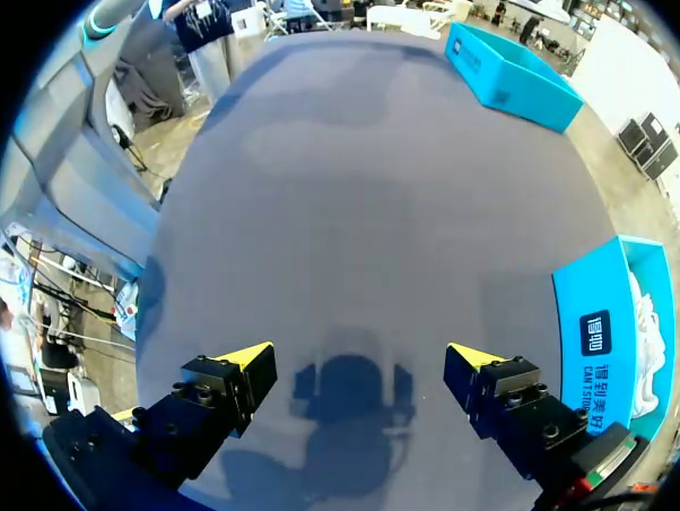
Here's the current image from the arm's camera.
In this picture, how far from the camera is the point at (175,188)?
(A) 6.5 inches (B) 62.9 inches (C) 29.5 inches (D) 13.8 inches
D

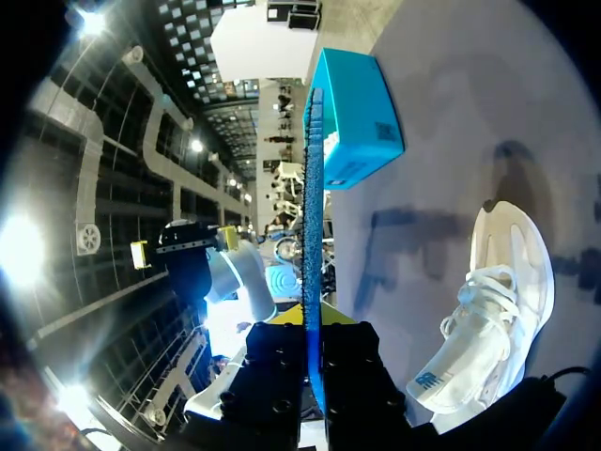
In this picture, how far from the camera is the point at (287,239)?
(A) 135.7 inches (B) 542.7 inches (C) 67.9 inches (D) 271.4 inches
A

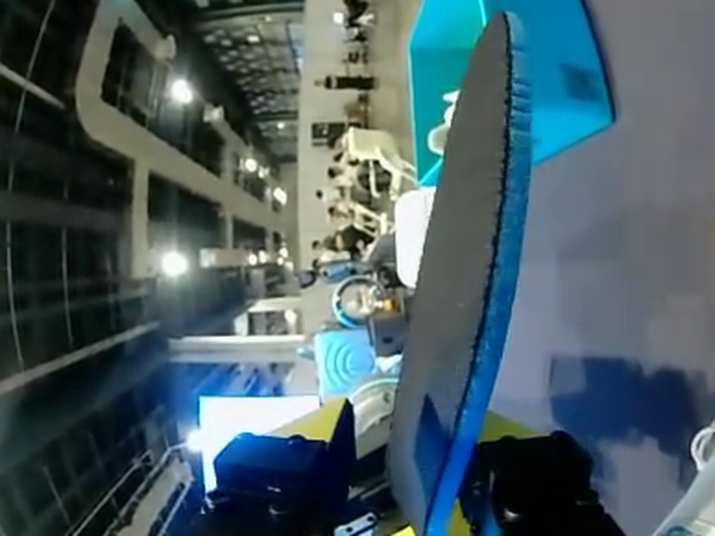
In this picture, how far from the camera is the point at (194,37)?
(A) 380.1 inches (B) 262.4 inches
B

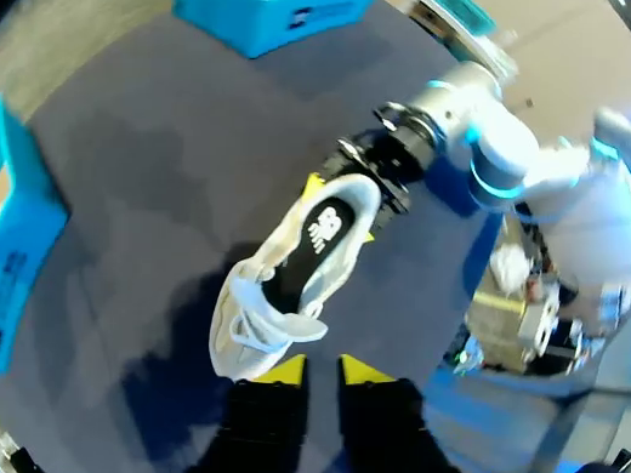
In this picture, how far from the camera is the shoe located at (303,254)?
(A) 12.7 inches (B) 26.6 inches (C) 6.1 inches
A

